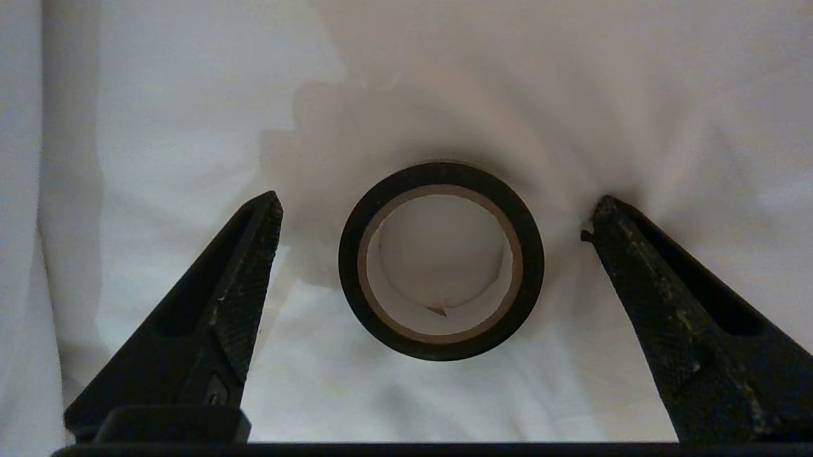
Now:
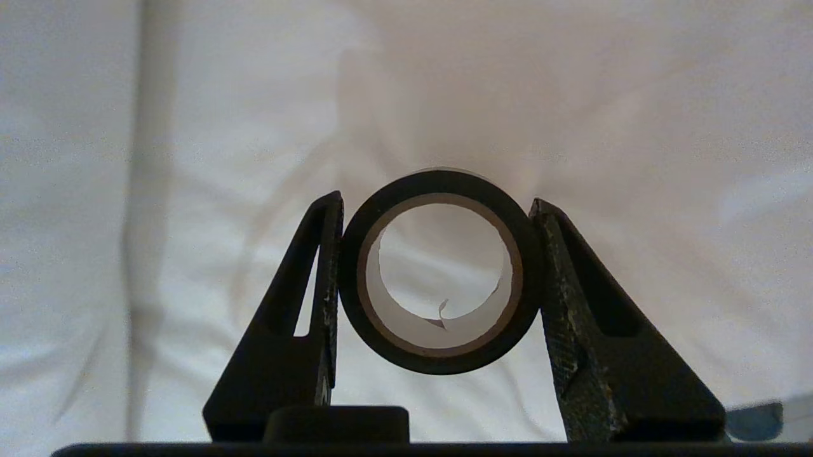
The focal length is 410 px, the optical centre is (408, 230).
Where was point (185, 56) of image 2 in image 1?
[107, 44]
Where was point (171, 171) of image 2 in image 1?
[101, 191]
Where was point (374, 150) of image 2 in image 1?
[358, 170]
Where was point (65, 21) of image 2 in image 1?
out of view
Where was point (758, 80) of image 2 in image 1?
out of view
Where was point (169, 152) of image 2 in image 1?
[96, 167]
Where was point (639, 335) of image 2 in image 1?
on the gripper
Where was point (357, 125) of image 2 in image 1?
[335, 138]
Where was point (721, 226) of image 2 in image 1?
out of view
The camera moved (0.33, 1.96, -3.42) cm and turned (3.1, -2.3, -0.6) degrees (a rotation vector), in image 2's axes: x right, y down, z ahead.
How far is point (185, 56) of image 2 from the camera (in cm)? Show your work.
Same point in image 1: (107, 44)
Lens distortion: small
Without the rotation = (107, 44) rotated by (-3.1, 2.3, 0.6) degrees = (140, 72)
Shift in x = 140 − 185 = -45 px
Pixels from centre = 140 − 408 = -268 px
Depth = (focal length × move right − pixels from centre × move ahead) ÷ shift = (410 × 0.33 − (-268) × (-3.42)) ÷ (-45) = (135.3 − 916.56) ÷ (-45) = -781.26 ÷ (-45) = 17.4 cm
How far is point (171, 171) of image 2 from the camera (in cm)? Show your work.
Same point in image 1: (101, 191)
Lens distortion: small
Without the rotation = (101, 191) rotated by (-3.1, 2.3, 0.6) degrees = (127, 211)
Shift in x = 127 − 171 = -44 px
Pixels from centre = 127 − 408 = -281 px
Depth = (focal length × move right − pixels from centre × move ahead) ÷ shift = (410 × 0.33 − (-281) × (-3.42)) ÷ (-44) = (135.3 − 961.02) ÷ (-44) = -825.72 ÷ (-44) = 18.8 cm
